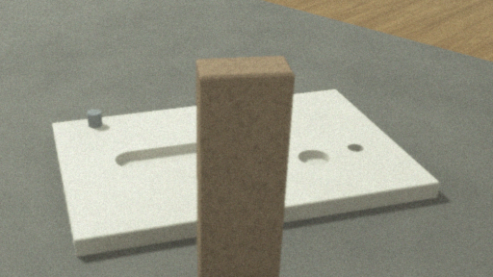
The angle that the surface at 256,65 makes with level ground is 0 degrees.
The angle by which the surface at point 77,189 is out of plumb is 90 degrees.
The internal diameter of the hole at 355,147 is 8 mm.
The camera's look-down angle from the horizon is 28 degrees.
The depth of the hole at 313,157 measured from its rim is 4 mm.
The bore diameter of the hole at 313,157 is 16 mm.
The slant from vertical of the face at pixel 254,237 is 0 degrees.
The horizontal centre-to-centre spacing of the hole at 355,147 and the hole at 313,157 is 24 mm.
